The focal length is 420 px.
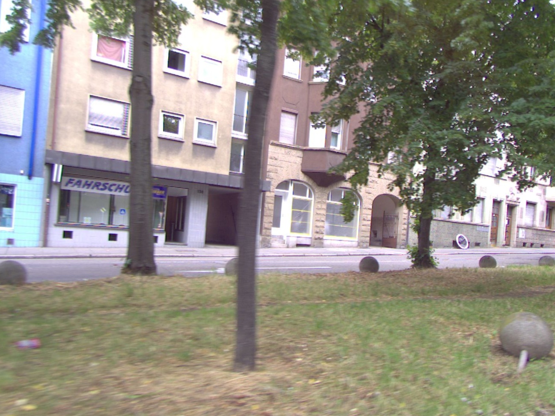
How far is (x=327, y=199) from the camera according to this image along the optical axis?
22.4m

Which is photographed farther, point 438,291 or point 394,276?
point 394,276

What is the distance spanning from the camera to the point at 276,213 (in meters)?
21.8

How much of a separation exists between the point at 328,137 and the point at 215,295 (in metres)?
16.5

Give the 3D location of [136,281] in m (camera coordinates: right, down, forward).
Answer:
(-2.22, 1.12, 6.61)

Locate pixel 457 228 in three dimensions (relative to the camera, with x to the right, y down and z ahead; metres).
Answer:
(11.74, 1.32, 27.40)

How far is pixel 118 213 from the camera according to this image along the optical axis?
17786mm

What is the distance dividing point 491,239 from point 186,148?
22.8 metres

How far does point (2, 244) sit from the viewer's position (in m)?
14.8

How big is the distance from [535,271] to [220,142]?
13.3 metres

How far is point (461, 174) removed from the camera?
26.0ft

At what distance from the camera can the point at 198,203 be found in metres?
18.6

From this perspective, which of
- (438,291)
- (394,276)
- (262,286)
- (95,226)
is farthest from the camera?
(95,226)

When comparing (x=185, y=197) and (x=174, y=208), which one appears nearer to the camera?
(x=185, y=197)

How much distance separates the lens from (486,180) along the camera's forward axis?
29.0m

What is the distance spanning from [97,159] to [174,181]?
326cm

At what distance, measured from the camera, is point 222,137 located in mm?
19169

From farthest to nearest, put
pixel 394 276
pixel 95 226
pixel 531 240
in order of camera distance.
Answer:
pixel 531 240 > pixel 95 226 > pixel 394 276

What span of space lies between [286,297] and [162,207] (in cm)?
1454

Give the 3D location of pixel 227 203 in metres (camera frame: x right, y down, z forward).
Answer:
(-2.75, -0.22, 23.08)

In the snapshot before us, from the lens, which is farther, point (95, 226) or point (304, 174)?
point (304, 174)

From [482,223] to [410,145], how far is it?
80.8ft

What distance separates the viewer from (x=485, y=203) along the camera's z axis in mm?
28996
